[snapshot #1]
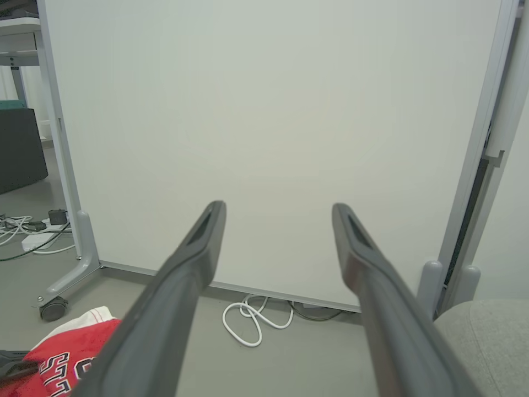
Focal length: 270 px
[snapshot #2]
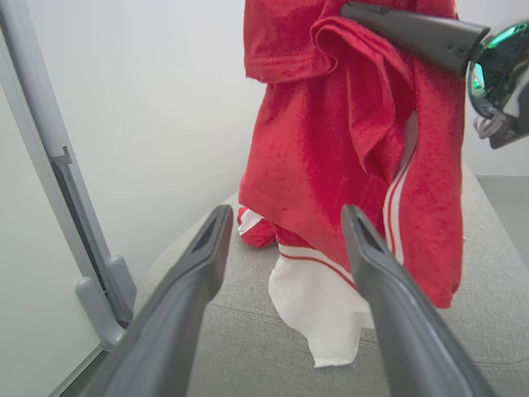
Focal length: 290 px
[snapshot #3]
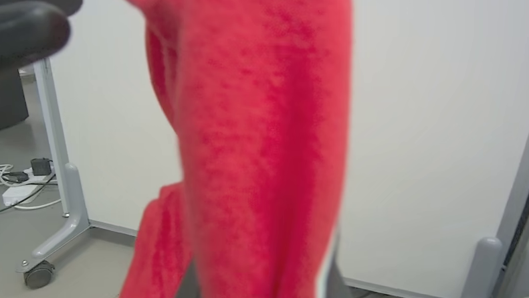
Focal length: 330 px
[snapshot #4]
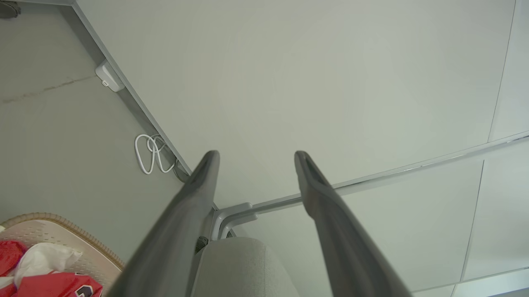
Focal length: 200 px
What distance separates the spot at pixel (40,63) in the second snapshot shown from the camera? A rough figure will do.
Looks like 518 millimetres.
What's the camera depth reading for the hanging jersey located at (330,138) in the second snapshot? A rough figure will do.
Estimated at 197 millimetres.
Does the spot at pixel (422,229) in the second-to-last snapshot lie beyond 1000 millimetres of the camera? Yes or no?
no
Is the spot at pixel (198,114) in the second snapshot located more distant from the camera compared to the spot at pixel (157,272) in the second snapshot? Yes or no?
yes
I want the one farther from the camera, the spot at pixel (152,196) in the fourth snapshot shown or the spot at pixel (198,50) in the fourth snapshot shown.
The spot at pixel (152,196) in the fourth snapshot shown sits farther back.
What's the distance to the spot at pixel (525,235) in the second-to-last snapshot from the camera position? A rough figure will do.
576 millimetres, roughly.
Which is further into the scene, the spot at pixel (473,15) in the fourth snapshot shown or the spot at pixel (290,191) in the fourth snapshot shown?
The farther one is the spot at pixel (290,191) in the fourth snapshot shown.
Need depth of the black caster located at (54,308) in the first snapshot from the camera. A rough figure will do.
Roughly 732 millimetres from the viewpoint.
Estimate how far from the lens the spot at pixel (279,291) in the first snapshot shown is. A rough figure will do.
I'd estimate 735 millimetres.
